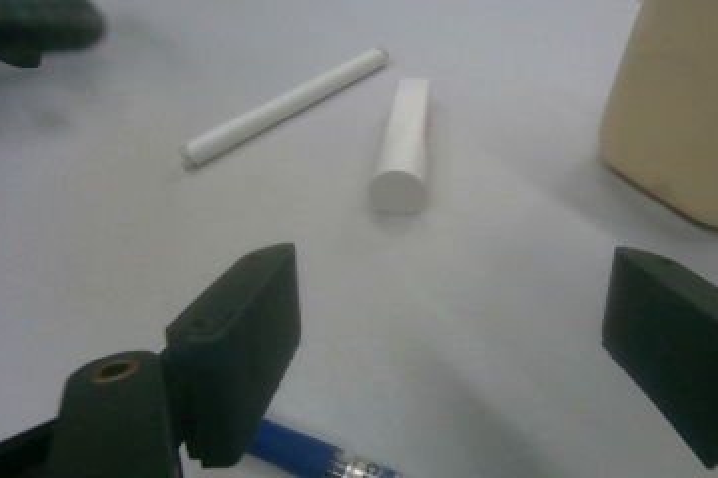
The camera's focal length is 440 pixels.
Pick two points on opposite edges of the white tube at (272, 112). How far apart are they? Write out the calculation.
Actual size ≈ 14.6 cm
Endpoints: (184, 159), (386, 53)
Size in pixels = √((386 - 184)² + (159 - 53)²) = 228 px
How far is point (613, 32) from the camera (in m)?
0.317
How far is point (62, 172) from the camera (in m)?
0.237
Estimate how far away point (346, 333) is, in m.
0.168
